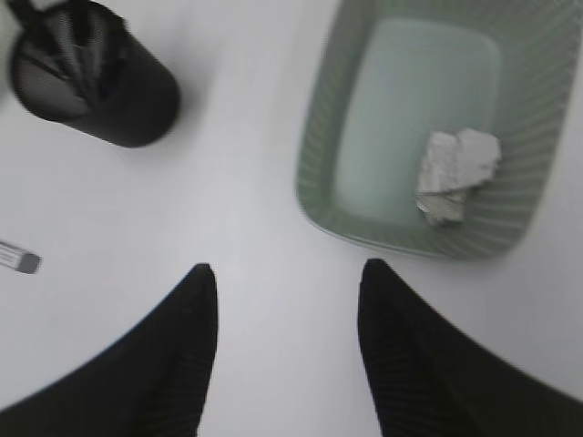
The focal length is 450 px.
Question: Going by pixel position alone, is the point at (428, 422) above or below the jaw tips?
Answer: below

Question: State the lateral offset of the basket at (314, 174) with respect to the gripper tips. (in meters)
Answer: 0.024 to the right

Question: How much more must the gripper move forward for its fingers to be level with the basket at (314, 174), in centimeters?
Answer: 21.9

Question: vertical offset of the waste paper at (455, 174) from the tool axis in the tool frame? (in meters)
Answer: 0.038 down

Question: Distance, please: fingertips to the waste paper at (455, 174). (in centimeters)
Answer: 22.5

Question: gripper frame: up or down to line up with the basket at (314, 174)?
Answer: down

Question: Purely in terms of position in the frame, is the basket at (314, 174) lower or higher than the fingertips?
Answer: higher

